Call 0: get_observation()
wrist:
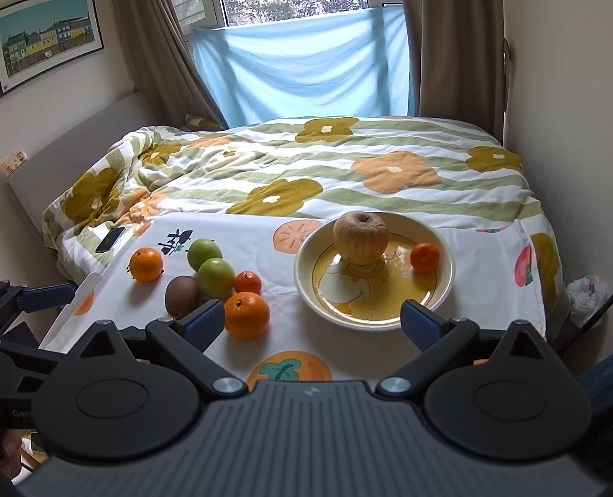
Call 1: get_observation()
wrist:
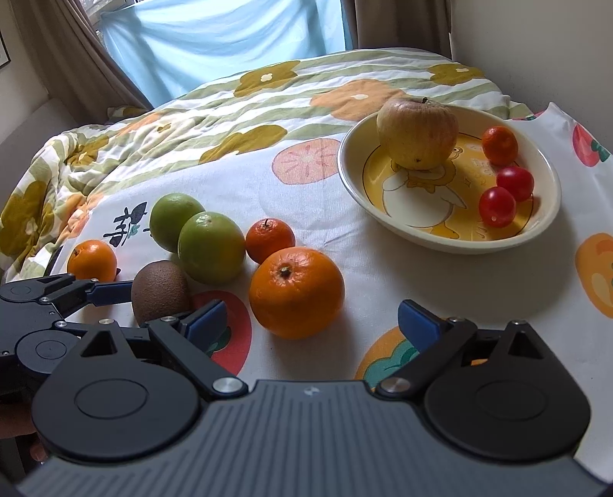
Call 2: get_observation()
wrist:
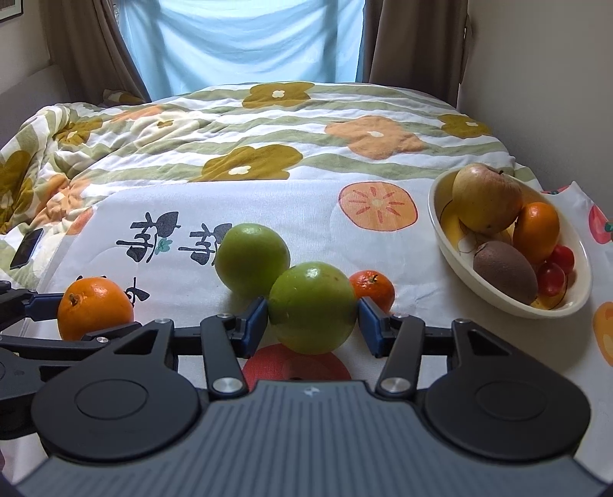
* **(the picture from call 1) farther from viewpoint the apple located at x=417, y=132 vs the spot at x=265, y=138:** spot at x=265, y=138
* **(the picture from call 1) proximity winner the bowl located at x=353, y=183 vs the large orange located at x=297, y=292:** large orange
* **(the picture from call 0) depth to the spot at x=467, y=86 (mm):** 1145
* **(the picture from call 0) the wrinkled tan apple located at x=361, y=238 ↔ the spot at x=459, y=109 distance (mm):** 1332
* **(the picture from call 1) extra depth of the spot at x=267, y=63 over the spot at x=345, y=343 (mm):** 1158
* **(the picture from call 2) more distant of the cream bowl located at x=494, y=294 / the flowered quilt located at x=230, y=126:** flowered quilt
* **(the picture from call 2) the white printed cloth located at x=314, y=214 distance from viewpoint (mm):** 277
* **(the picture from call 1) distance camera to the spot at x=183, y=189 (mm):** 317
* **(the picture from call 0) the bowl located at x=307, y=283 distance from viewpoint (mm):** 349
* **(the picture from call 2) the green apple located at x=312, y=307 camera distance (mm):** 128
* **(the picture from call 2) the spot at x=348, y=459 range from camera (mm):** 37
